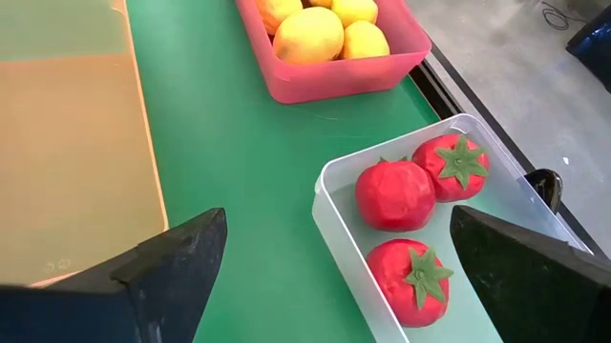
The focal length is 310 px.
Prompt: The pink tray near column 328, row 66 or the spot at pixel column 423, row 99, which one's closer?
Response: The pink tray near column 328, row 66.

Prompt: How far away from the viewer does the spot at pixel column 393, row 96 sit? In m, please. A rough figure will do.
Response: About 0.39 metres.

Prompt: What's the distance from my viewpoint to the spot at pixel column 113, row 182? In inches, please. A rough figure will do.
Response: About 11 inches.

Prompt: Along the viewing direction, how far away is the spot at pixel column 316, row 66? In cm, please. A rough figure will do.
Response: About 30 centimetres.

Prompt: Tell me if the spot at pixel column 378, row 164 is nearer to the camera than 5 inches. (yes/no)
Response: No.

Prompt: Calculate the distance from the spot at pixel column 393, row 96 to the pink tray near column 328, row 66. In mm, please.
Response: About 124 millimetres.

